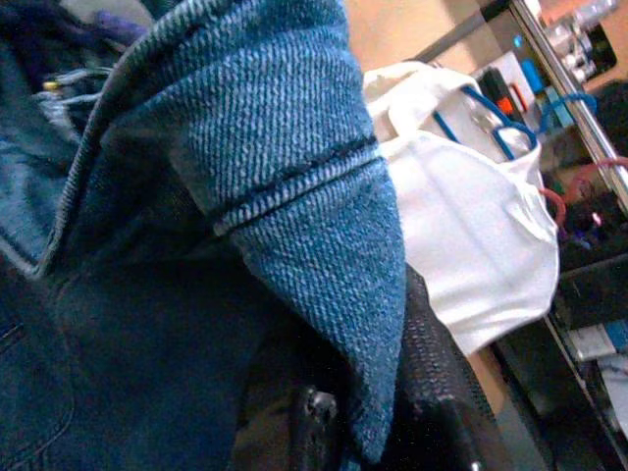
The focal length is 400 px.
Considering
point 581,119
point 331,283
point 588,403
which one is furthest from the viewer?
point 588,403

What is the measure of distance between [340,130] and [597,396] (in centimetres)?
128.9

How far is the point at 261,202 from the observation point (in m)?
0.056

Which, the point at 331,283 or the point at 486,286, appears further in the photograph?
the point at 486,286

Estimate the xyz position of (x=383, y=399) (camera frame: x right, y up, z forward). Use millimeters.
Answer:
(10, -25, 58)

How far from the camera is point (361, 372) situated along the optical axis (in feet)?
0.185

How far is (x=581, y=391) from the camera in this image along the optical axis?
1021mm

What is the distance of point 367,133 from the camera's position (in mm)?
64

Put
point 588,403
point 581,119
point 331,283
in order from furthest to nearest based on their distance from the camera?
point 588,403, point 581,119, point 331,283

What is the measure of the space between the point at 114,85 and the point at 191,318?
0.062 metres

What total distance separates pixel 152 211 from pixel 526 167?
22.25 inches

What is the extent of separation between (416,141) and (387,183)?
1.516 ft

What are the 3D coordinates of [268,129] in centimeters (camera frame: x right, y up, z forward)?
(-0.7, 1.5, 5.7)

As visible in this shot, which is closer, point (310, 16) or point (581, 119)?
point (310, 16)

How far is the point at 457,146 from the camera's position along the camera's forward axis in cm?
48.7

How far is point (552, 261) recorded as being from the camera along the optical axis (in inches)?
20.90

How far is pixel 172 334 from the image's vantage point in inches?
4.19

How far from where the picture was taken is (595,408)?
1.012 meters

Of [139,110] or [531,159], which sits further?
[531,159]

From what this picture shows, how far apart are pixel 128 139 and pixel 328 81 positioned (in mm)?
35

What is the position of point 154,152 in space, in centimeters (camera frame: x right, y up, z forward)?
(-2.8, 1.4, 6.8)

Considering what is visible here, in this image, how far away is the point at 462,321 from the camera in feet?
1.954

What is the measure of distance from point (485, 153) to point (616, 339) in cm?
87.8
